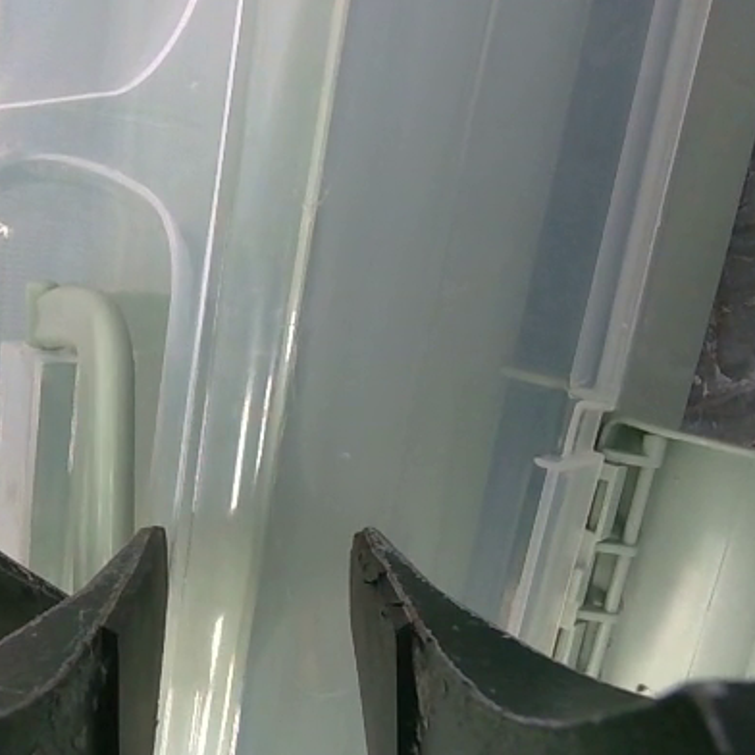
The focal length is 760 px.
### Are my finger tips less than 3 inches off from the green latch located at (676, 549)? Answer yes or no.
no

